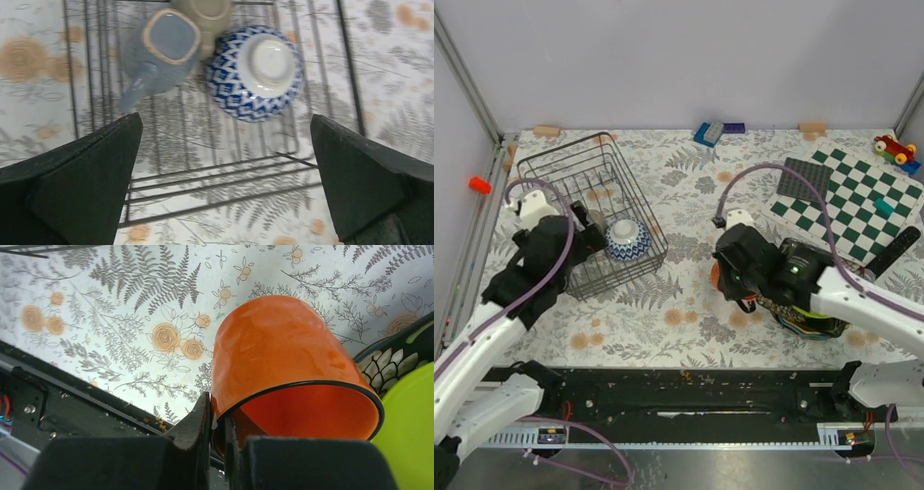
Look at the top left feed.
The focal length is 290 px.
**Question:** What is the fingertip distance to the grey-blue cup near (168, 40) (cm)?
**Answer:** 10.8

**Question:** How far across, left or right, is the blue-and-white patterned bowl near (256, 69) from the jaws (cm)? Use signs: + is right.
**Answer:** 3.1

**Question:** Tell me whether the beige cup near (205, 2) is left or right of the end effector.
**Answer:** left

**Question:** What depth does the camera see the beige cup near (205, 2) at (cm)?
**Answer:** 29.1

